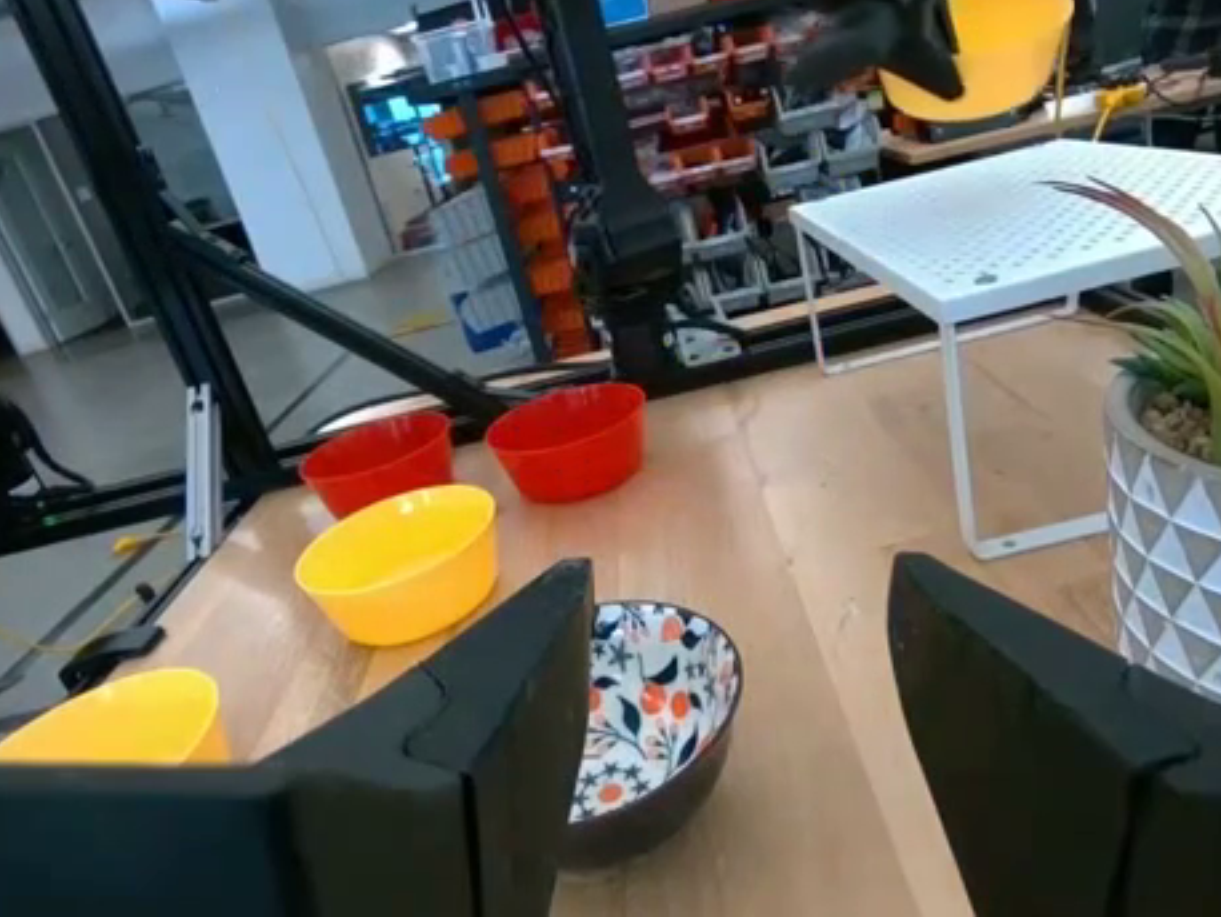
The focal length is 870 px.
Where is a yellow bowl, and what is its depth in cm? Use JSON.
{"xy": [385, 601], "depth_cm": 45.7}
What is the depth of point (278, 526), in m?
0.691
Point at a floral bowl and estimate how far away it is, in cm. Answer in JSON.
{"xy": [662, 654], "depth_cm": 34.4}
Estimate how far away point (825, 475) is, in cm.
54.7
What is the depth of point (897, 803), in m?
0.306
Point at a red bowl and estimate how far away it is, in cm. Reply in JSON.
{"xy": [590, 449], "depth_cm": 58.9}
